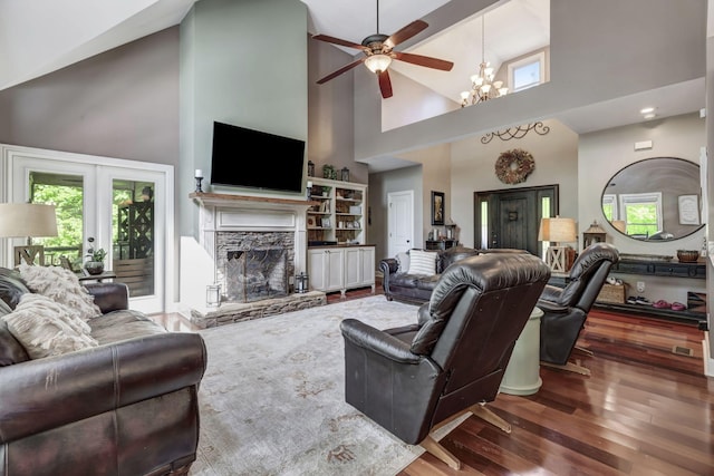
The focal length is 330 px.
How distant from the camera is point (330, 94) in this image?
6.61 meters

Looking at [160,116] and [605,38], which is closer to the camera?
[605,38]

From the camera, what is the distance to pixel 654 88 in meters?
3.46

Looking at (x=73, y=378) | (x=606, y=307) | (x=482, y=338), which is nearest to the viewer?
(x=73, y=378)

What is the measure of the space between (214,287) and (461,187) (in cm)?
621

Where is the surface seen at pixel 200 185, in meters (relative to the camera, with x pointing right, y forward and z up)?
(-2.06, 4.30, 0.69)

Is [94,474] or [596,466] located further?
[596,466]

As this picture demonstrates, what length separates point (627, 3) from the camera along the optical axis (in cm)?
359

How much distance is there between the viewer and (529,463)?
166cm

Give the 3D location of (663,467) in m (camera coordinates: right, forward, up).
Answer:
(1.52, 1.63, -1.14)

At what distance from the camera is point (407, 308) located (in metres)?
4.96

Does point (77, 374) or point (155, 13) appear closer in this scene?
point (77, 374)

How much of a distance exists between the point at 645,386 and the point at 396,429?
2109 mm

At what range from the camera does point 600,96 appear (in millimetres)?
3781

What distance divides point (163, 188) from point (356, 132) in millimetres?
3874

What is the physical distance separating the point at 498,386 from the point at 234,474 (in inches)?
59.5

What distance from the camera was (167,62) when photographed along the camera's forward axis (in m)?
4.72

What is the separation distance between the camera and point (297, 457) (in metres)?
1.69

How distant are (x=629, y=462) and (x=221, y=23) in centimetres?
606

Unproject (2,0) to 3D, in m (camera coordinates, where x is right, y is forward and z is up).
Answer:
(-3.51, 3.24, 2.35)

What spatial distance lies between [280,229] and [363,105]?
337cm

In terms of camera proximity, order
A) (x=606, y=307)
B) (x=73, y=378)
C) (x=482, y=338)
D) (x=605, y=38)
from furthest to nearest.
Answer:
(x=606, y=307), (x=605, y=38), (x=482, y=338), (x=73, y=378)

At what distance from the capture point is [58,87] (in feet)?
12.7
